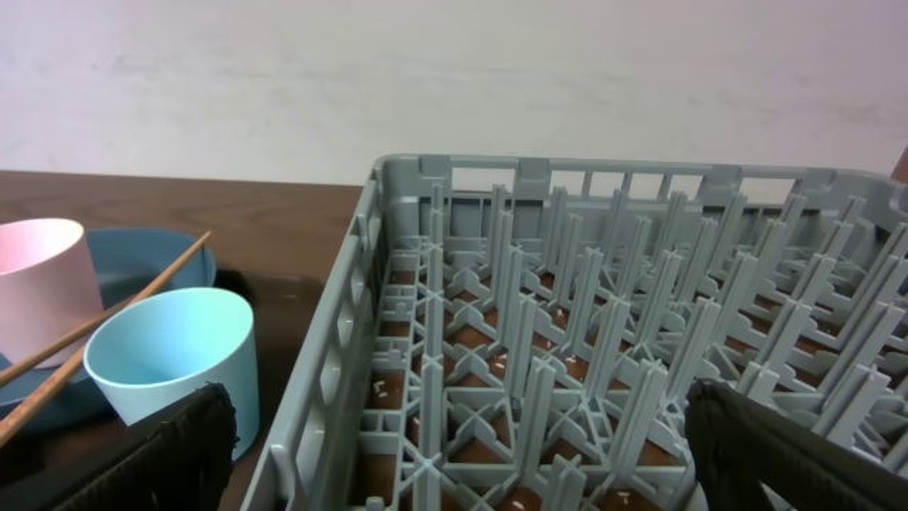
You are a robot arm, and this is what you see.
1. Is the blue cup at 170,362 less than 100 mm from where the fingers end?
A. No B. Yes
A.
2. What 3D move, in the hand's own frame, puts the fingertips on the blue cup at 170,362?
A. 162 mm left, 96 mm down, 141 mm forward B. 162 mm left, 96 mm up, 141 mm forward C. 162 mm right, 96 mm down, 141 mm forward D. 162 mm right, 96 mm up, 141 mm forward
A.
